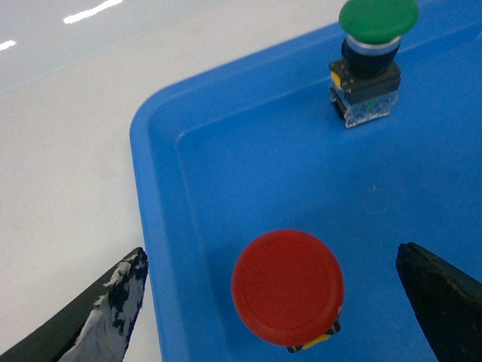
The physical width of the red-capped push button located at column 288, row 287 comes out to 0.04 metres.
